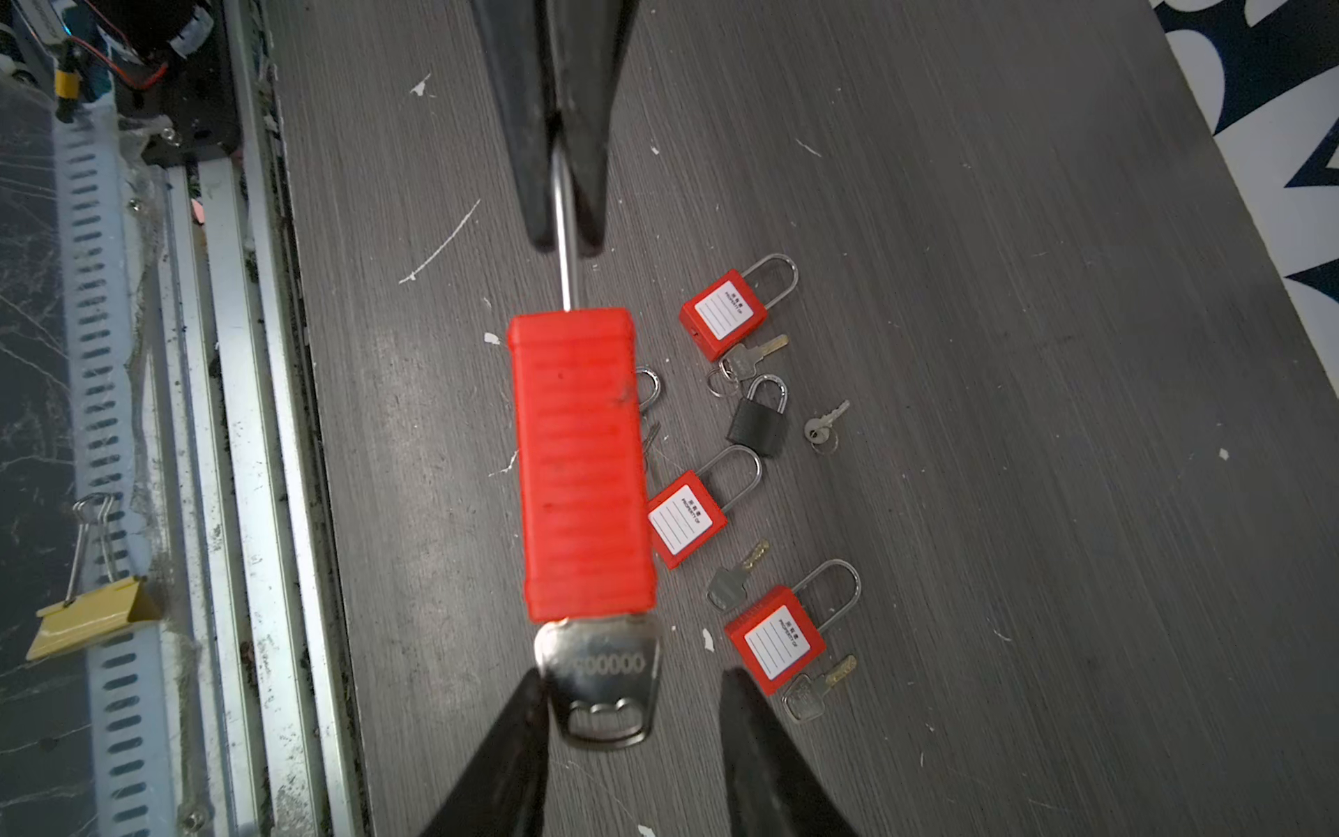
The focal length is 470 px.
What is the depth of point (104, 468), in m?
0.29
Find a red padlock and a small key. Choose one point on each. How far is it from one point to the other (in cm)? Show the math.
Red padlock: at (722, 315), depth ~ 30.8 cm
Small key: at (802, 699), depth ~ 28.7 cm
Gap across the image ~ 22.9 cm
Depth gap = 30.8 - 28.7 = 2.1 cm
Straight-line distance = sqrt(gap across the image**2 + depth gap**2) = sqrt(22.9**2 + 2.1**2) = 23.0 cm
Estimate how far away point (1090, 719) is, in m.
0.30
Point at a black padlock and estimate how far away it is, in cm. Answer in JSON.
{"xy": [755, 431], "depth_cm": 30.5}
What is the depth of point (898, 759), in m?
0.29
